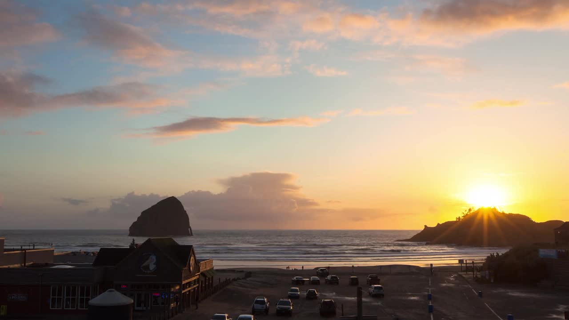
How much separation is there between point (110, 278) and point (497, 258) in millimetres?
60018

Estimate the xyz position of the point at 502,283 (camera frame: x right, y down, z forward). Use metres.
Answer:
(33.16, 18.80, 75.94)

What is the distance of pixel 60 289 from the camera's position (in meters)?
46.6

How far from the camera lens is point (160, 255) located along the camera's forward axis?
4862cm

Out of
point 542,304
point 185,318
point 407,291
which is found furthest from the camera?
point 407,291

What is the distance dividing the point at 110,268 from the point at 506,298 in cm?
4520

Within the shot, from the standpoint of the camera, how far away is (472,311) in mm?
49781

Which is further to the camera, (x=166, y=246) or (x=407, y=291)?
(x=407, y=291)

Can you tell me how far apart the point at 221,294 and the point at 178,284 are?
48.6ft

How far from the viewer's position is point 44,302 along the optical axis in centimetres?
4638

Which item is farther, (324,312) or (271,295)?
(271,295)

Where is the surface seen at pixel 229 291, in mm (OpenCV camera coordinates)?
(-7142, 17010, 64312)

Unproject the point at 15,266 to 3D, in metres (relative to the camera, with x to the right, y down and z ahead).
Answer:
(-28.19, 11.15, 52.19)

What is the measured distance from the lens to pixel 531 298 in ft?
194

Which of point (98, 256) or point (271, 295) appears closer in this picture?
point (98, 256)

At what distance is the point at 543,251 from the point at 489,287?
35.8ft

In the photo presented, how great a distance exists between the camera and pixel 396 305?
54.3 m

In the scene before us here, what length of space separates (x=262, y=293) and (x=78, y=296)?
2472 centimetres

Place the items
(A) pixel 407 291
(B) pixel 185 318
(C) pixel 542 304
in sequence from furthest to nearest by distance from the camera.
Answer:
(A) pixel 407 291 > (C) pixel 542 304 > (B) pixel 185 318

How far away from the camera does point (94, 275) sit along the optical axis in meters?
46.8

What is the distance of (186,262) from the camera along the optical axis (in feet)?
166

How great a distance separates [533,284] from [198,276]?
49.5m

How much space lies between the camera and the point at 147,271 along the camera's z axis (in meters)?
48.4
